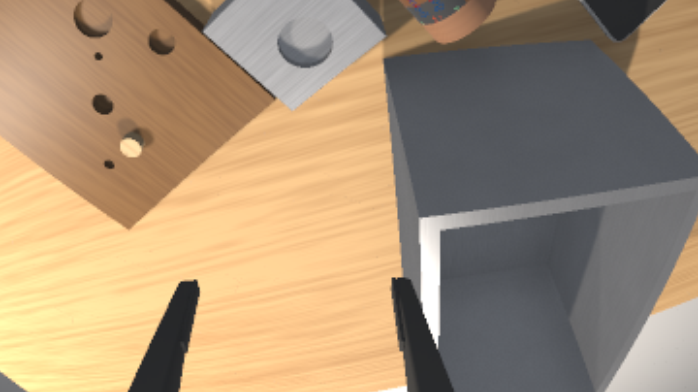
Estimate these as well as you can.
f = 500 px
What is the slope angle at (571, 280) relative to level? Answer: 90°
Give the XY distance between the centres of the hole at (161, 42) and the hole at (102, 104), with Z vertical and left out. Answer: 6.6 centimeters
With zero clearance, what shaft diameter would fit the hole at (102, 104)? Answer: 1.6 centimeters
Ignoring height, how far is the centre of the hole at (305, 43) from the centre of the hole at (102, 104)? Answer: 14.7 centimeters
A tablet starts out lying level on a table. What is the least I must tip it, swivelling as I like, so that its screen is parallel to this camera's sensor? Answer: 41°
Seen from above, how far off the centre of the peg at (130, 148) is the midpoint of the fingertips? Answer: 14.8 centimeters
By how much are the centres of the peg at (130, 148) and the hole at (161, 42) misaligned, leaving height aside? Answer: 8.1 centimeters
